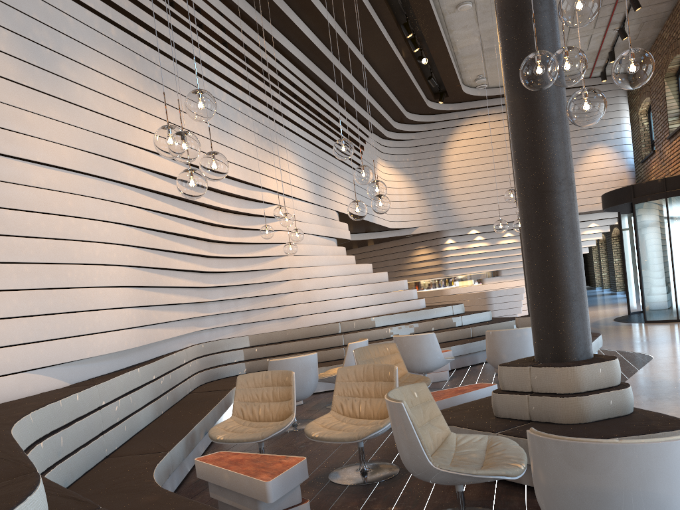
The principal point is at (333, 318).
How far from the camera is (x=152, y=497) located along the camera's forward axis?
3.15 metres

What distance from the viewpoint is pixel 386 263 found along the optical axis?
18.0 m

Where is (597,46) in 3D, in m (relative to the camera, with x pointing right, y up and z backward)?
(5.94, 6.11, -13.14)

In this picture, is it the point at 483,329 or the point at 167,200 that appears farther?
the point at 483,329

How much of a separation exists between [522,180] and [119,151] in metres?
3.35

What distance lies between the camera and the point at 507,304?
52.4ft

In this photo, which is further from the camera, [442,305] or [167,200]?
[442,305]

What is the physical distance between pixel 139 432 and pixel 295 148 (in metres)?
5.70

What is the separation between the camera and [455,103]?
607 inches

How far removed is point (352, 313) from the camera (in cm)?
914

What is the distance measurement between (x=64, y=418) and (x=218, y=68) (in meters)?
4.95

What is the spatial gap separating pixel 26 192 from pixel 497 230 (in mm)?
4816

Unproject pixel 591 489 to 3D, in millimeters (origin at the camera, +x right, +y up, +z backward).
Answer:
(860, -571, -1951)

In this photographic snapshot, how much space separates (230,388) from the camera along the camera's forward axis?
22.9 ft

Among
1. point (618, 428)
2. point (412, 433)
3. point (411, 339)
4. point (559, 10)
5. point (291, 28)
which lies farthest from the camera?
point (291, 28)

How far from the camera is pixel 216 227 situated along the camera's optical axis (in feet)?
23.5

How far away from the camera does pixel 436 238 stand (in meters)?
16.3

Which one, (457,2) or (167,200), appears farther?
(457,2)

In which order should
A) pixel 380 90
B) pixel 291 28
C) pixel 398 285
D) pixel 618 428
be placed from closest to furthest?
pixel 618 428 < pixel 291 28 < pixel 398 285 < pixel 380 90

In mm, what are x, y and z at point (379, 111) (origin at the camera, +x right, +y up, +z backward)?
(1075, 4790, -13585)

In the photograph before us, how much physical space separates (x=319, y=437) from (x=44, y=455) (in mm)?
1723

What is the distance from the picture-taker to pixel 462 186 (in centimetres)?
1581

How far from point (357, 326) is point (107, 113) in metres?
5.01
